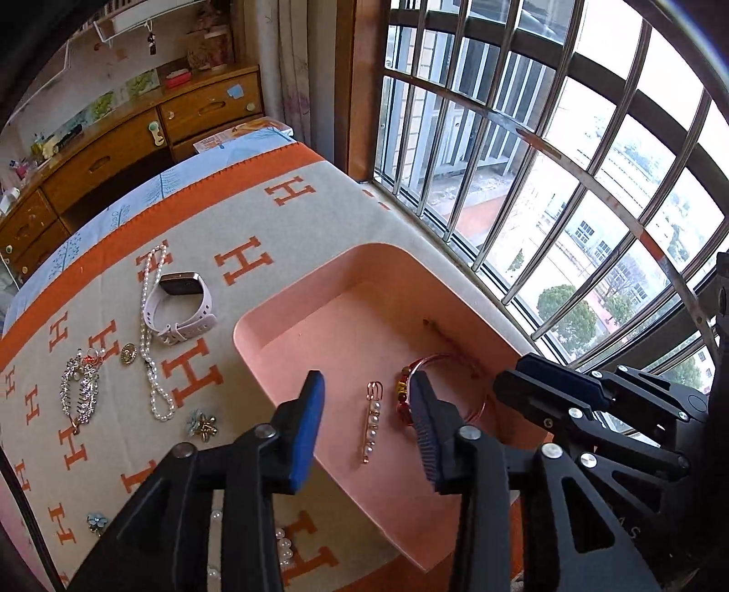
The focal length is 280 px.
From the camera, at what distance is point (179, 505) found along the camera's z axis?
0.04 m

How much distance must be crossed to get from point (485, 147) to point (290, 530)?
66.0 cm

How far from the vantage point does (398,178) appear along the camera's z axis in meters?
0.78

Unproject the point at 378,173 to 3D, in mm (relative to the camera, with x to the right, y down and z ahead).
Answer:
(53, -449, 855)

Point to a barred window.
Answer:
(570, 182)

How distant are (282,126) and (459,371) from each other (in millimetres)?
738

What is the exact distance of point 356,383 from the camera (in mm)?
186

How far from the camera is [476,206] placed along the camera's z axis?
595 mm

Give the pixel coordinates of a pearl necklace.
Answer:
(148,333)

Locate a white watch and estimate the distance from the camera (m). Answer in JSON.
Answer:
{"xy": [180, 308], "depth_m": 0.210}

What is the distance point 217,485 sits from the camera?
0.06m

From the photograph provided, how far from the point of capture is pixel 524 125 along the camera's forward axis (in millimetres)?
363

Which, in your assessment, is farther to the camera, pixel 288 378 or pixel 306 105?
pixel 306 105

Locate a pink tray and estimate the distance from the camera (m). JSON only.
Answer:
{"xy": [292, 296], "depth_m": 0.179}

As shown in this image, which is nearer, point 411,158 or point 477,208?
point 477,208

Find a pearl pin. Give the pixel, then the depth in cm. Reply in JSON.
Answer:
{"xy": [372, 421], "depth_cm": 17.3}

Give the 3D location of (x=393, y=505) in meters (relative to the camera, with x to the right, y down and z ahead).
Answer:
(0.019, 0.125, 0.145)

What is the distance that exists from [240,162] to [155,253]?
7.10 inches

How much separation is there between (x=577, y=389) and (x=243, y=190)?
0.36m

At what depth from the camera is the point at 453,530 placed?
13.5 cm

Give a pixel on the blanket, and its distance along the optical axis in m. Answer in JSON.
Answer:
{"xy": [255, 219], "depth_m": 0.268}

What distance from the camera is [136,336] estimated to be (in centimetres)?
19.2

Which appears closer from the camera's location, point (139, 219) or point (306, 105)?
point (139, 219)
